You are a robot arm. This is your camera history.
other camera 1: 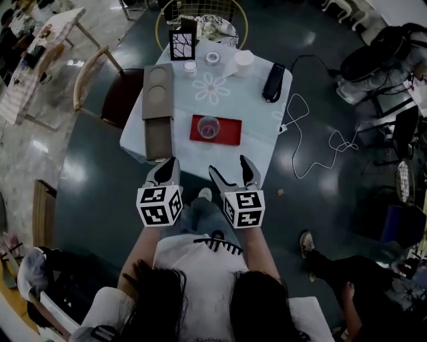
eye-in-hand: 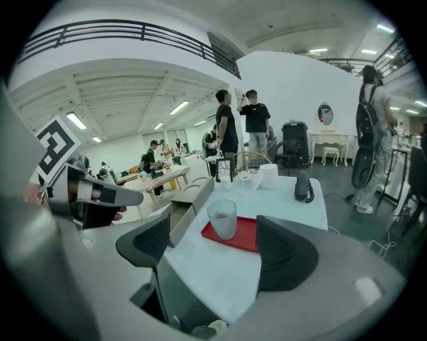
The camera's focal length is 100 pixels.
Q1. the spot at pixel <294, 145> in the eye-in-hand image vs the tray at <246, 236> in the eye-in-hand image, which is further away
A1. I'd go with the spot at pixel <294, 145> in the eye-in-hand image.

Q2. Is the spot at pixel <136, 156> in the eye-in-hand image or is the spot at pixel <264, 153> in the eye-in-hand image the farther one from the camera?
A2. The spot at pixel <136, 156> in the eye-in-hand image is the farther one.

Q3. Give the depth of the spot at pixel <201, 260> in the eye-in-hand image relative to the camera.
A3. Around 0.2 m.

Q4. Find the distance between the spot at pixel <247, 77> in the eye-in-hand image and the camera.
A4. Somewhere near 2.5 m.

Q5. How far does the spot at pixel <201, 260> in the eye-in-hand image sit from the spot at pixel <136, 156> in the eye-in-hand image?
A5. Roughly 6.2 m.

